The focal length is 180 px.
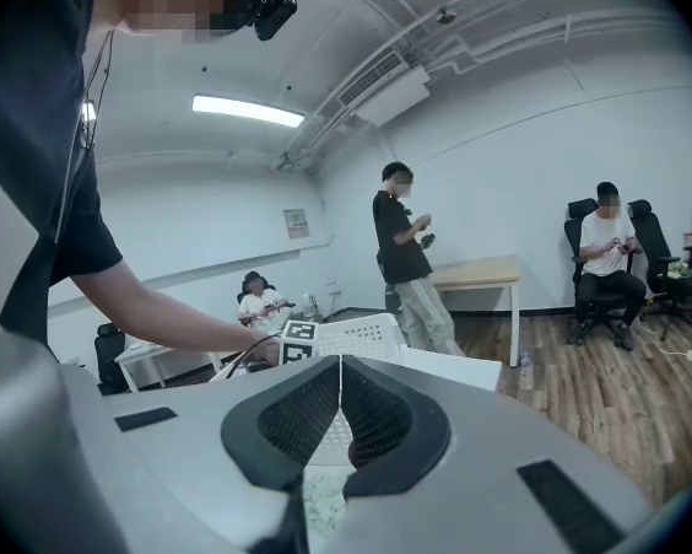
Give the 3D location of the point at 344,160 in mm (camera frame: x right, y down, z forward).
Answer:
(-23, -2130, 3037)

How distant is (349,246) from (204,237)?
244.6 centimetres

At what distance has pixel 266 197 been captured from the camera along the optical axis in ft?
9.661

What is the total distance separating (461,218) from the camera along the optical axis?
2035mm

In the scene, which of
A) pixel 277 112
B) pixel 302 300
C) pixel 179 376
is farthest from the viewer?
pixel 302 300

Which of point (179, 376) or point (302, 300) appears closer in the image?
point (179, 376)

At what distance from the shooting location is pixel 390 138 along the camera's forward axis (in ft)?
7.676

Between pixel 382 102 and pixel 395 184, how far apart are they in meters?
1.512

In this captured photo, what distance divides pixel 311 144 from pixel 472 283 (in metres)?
3.046

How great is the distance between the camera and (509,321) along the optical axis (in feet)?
5.783

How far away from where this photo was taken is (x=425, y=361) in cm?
56.3

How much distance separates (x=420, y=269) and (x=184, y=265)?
9.487 feet

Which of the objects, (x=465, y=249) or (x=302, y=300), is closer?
(x=465, y=249)

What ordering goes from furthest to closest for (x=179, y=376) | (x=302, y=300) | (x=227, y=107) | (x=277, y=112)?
(x=302, y=300) > (x=179, y=376) > (x=277, y=112) > (x=227, y=107)

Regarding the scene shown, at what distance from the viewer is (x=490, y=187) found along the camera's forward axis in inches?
66.81

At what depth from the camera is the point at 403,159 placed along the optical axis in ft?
7.645

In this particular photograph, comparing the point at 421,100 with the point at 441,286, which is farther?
the point at 421,100

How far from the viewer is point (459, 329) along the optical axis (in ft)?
6.572

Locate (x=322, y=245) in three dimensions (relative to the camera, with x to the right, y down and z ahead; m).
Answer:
(-0.482, -0.642, 3.680)

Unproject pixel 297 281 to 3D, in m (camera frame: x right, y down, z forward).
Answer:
(-0.880, 0.094, 3.311)

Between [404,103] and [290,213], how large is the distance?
2531mm

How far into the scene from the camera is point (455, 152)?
1830 millimetres

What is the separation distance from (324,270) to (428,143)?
281.2 cm
